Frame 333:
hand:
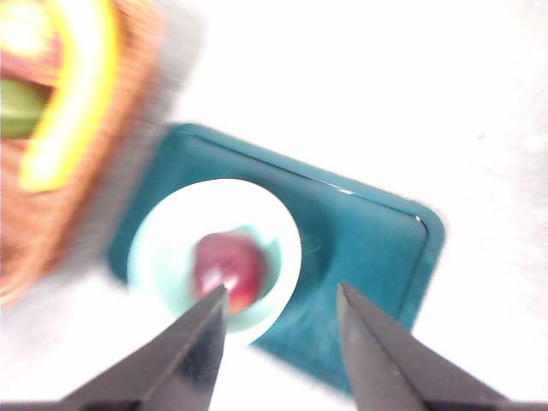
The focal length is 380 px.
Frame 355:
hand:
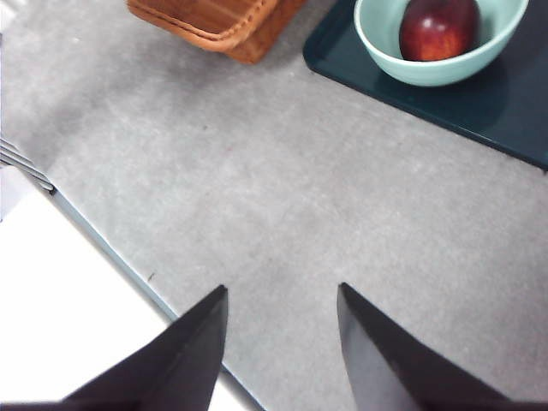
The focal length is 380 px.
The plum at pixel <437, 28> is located 24.9 centimetres from the end effector's fingertips.
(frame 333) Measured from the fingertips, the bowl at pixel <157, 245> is 19.7 centimetres away.
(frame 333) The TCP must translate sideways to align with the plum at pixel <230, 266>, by 3.6 centimetres to the left.
